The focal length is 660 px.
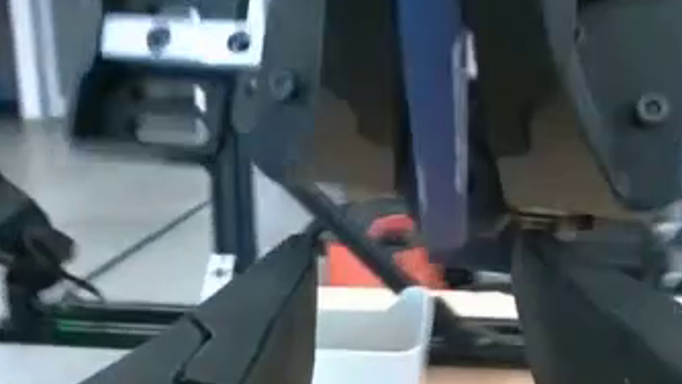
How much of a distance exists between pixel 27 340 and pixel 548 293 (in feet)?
2.42

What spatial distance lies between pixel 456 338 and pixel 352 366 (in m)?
0.17

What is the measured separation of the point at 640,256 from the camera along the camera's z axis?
0.58 meters

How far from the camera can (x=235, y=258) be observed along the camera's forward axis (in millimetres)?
656

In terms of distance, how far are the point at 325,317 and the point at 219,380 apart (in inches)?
22.88

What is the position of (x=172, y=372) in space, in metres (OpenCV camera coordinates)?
(-0.016, 0.017, 0.063)

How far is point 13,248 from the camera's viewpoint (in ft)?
2.22

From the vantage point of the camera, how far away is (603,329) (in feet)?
0.25

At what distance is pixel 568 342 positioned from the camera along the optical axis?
85mm

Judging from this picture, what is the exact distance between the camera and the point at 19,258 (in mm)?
686

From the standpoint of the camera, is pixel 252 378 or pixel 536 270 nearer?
pixel 252 378

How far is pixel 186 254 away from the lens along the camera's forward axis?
11.243ft

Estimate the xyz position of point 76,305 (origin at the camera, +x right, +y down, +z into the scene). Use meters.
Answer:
(-0.294, 0.125, 0.745)

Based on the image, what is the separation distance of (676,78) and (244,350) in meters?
0.09

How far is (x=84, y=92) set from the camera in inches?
5.77

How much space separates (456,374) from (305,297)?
568mm

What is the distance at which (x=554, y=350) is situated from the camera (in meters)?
0.09

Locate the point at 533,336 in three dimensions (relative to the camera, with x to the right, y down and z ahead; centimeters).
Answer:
(2.8, 2.1, 9.6)

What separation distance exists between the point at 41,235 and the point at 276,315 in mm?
687
